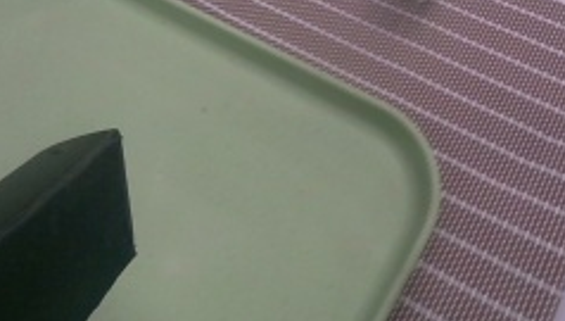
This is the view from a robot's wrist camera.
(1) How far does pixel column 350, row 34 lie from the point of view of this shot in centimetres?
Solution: 20.6 centimeters
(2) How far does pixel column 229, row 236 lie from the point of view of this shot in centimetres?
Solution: 17.9 centimeters
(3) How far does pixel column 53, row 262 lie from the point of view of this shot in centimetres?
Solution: 7.2 centimeters
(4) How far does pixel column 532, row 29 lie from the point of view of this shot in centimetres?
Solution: 19.5 centimeters
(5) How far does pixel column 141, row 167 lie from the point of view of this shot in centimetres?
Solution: 19.4 centimeters
